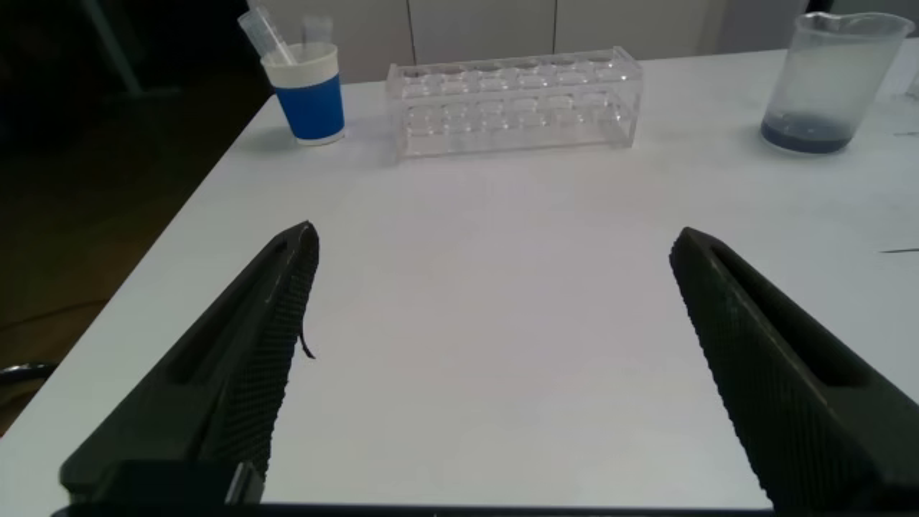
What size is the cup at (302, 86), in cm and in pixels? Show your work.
Real size: about 10.6 cm
Opposite edges: (298, 45), (308, 143)
Size in pixels = sqrt((308 - 298)^2 + (143 - 45)^2) = 99 px
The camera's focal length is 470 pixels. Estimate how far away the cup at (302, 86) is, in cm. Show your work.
Depth = focal length * real size / size in pixels = 470 * 10.6 / 99 = 50.3 cm
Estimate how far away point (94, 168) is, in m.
2.25
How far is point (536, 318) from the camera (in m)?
0.30
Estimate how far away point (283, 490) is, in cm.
22.9
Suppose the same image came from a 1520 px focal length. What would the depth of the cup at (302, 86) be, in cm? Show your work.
Depth = focal length * real size / size in pixels = 1520 * 10.6 / 99 = 162.7 cm
